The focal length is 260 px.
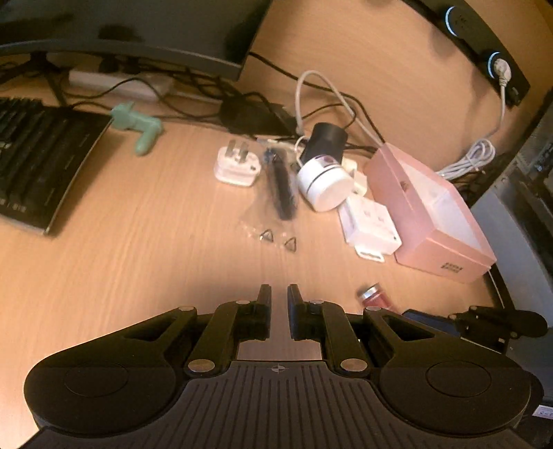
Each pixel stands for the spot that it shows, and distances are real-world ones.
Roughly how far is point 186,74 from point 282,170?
25.1 centimetres

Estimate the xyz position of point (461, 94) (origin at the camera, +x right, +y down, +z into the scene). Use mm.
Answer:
(367, -267, 362)

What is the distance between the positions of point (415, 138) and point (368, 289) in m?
0.37

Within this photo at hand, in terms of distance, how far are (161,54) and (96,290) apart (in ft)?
0.79

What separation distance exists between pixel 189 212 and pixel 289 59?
0.30m

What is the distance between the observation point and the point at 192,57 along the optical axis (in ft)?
0.71

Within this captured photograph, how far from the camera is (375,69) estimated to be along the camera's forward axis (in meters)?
0.35

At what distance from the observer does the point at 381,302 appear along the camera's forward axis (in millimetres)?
227

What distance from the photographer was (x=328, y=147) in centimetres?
31.5

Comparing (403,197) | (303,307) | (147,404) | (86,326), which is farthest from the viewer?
(403,197)

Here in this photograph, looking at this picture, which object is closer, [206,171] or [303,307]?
[303,307]

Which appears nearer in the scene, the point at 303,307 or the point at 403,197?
the point at 303,307

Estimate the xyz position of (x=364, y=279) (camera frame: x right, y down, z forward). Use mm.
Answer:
(93, 55, 261)

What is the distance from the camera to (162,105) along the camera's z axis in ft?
1.06

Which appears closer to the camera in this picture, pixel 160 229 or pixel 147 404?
pixel 147 404

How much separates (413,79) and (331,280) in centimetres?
38.9

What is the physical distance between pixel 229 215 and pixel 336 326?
183mm

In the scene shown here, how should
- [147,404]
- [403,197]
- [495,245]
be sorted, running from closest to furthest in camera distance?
1. [147,404]
2. [403,197]
3. [495,245]

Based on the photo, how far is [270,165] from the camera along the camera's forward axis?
0.29 metres

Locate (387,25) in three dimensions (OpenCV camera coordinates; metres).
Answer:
(0.179, -0.328, 0.290)

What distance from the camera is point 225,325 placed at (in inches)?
3.09

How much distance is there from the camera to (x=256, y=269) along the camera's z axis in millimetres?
216

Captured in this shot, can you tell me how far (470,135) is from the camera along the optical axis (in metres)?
0.43
